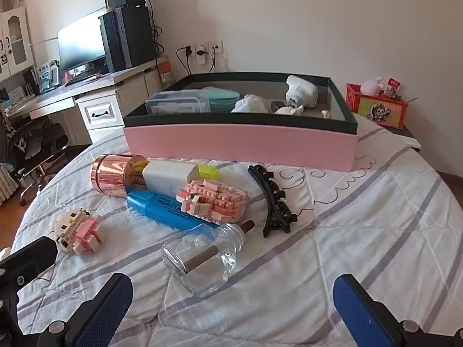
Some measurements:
**Question:** Estimate the actual length of the pink brick model. A rough figure will do.
**Answer:** approximately 53 millimeters

**Question:** How wide is the pink brick model from the gripper's point of view? A rough figure will do.
**Answer:** approximately 30 millimeters

**Question:** Depth reading at the black hair clip? A rough figure will do.
**Answer:** approximately 204 millimeters

**Question:** Report the depth value at the pink brick model. A rough figure will do.
**Answer:** approximately 174 millimeters

**Question:** What's farther from the viewpoint: the pink box at [241, 136] or the red box at [378, 107]?
**Answer:** the red box

**Question:** Quick check: how far is the pink box at [241, 136] from the pink brick model at [212, 201]? A rough figure will do.
**Answer:** approximately 107 millimeters

